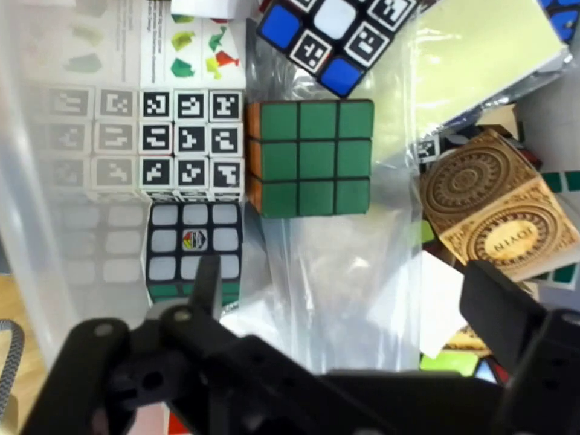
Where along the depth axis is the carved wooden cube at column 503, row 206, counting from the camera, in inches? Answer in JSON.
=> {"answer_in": 9.7}
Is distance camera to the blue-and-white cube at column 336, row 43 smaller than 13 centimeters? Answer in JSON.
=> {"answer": false}
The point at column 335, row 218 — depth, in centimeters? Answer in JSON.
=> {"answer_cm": 26.5}
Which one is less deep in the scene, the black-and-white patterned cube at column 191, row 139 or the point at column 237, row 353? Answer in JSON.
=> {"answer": "point at column 237, row 353"}
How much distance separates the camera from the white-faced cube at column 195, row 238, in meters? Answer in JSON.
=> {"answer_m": 0.247}
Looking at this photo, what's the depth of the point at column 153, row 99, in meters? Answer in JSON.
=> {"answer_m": 0.231}
